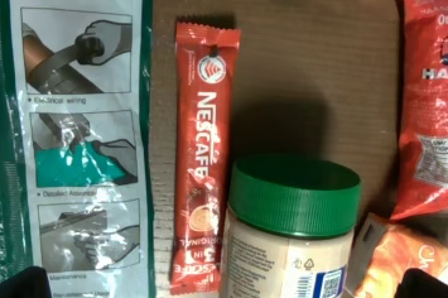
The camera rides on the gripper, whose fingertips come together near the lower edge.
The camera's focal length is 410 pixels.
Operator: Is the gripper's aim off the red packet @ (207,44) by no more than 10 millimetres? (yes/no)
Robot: no
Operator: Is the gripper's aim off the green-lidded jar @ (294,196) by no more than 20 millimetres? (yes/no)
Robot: no
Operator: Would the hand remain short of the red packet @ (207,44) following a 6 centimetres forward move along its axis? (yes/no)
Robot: yes
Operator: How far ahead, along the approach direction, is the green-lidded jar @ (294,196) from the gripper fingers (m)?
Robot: 0.083 metres
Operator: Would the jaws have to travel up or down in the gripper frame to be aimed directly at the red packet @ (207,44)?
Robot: up
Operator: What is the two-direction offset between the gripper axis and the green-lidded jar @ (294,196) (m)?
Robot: right 0.034 metres, then down 0.028 metres
